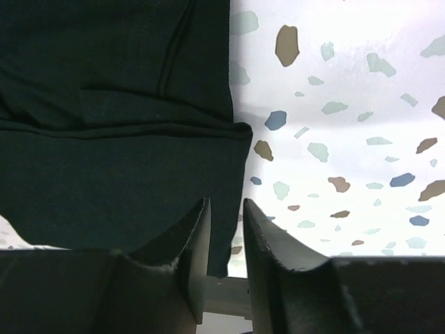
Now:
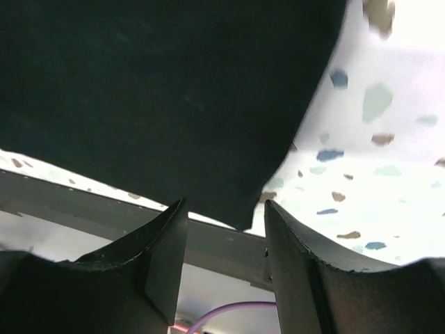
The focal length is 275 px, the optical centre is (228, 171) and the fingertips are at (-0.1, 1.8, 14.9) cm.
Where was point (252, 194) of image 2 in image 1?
[223, 249]
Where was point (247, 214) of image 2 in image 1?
[222, 265]
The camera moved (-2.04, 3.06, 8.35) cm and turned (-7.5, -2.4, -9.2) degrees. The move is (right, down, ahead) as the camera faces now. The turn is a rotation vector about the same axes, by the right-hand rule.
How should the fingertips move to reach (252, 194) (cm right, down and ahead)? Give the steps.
Same point in image 1: (223, 249)
Lens distortion: small
Corrected for the turn = (223, 249) rotated by (7.5, 2.4, 9.2) degrees = (225, 211)
Shift in x = 225 − 252 = -27 px
Pixels from centre = 225 − 228 = -3 px
Depth = (focal length × move right − pixels from centre × move ahead) ÷ shift = (275 × (-2.04) − (-3) × 8.35) ÷ (-27) = (-561 − (-25.05)) ÷ (-27) = -535.95 ÷ (-27) = 19.9 cm
Right of the camera = (x − centre x) × depth ÷ focal length = (252 − 228) × 19.9 ÷ 275 = 1.7 cm
Down from the camera = (y − centre y) × depth ÷ focal length = (194 − 171) × 19.9 ÷ 275 = 1.7 cm
From the fingertips = (right, down, depth) − fingertips = (1.7, 1.7, 19.9) − (-0.1, 1.8, 14.9) = (1.8, -0.1, 5.0) cm
Between the fingers? no
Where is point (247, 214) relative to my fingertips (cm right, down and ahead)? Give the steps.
Same point in image 1: (222, 265)
Lens distortion: small
Corrected for the turn = (222, 265) rotated by (7.5, 2.4, 9.2) degrees = (222, 225)
Shift in x = 222 − 247 = -25 px
Pixels from centre = 222 − 228 = -6 px
Depth = (focal length × move right − pixels from centre × move ahead) ÷ shift = (275 × (-2.04) − (-6) × 8.35) ÷ (-25) = (-561 − (-50.1)) ÷ (-25) = -510.9 ÷ (-25) = 20.4 cm
Right of the camera = (x − centre x) × depth ÷ focal length = (247 − 228) × 20.4 ÷ 275 = 1.4 cm
Down from the camera = (y − centre y) × depth ÷ focal length = (214 − 171) × 20.4 ÷ 275 = 3.2 cm
From the fingertips = (right, down, depth) − fingertips = (1.4, 3.2, 20.4) − (-0.1, 1.8, 14.9) = (1.5, 1.4, 5.5) cm
Between the fingers? no
